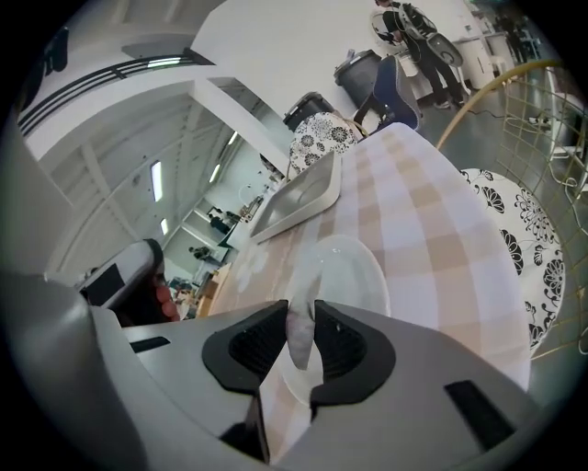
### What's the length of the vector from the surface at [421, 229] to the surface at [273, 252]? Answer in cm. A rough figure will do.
Roughly 27cm.

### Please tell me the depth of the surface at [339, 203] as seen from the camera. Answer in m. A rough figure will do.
About 0.23m.

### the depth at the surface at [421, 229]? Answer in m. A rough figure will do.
Around 0.11m.

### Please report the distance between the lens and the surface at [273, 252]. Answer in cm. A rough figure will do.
31cm from the camera.

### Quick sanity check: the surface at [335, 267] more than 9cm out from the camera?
Yep.

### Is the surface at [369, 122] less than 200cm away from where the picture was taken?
Yep.

